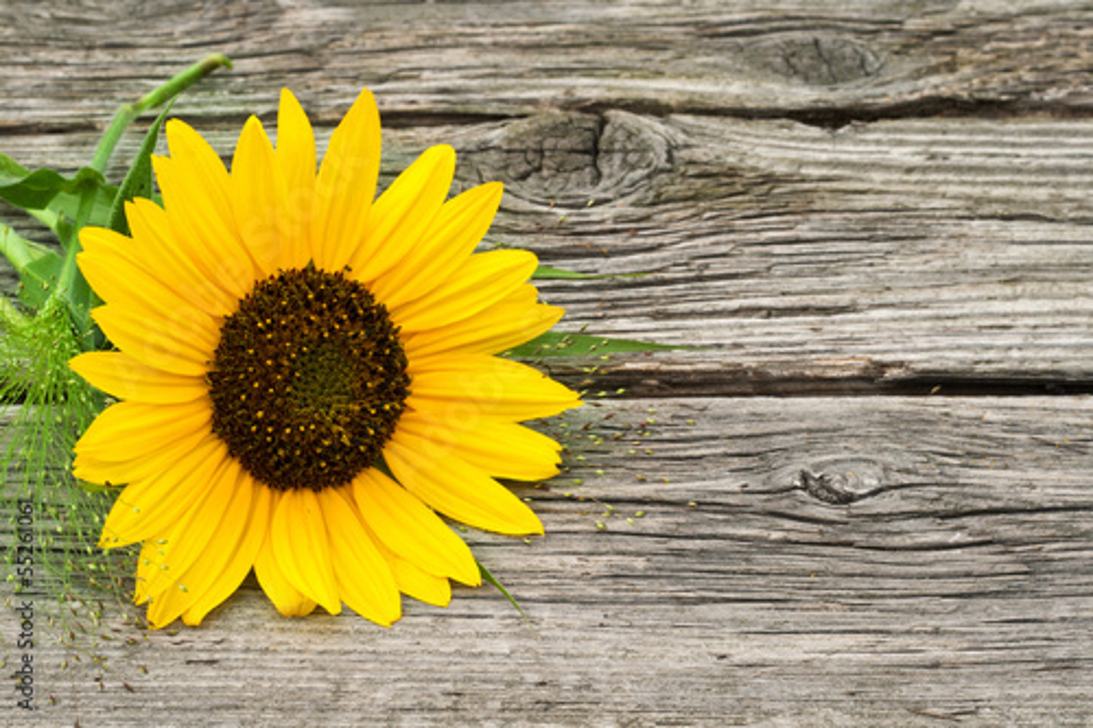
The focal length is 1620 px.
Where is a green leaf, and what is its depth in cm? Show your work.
Location: (584, 346)
Opposite edges: (506, 353), (691, 346)
Apparent size = sqrt((691 - 506)^2 + (353 - 346)^2) = 185 px
Physical size: about 5.1 cm
Depth = focal length * physical size / apparent size = 1620 * 5.1 / 185 = 44.7 cm
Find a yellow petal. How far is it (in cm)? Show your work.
Location: (346, 184)
Opposite edges: (326, 269), (368, 92)
Apparent size = sqrt((368 - 326)^2 + (269 - 92)^2) = 182 px
Physical size: about 4.7 cm
Depth = focal length * physical size / apparent size = 1620 * 4.7 / 182 = 41.8 cm
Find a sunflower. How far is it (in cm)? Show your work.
Location: (309, 374)
Opposite edges: (287, 90), (322, 606)
Apparent size = sqrt((322 - 287)^2 + (606 - 90)^2) = 517 px
Physical size: about 13.2 cm
Depth = focal length * physical size / apparent size = 1620 * 13.2 / 517 = 41.4 cm
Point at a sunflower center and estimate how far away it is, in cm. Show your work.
Location: (307, 381)
Opposite edges: (291, 488), (324, 272)
Apparent size = sqrt((324 - 291)^2 + (488 - 272)^2) = 219 px
Physical size: about 5.6 cm
Depth = focal length * physical size / apparent size = 1620 * 5.6 / 219 = 41.4 cm
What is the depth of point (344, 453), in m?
0.416
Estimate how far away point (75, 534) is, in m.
0.427
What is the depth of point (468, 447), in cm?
42.6
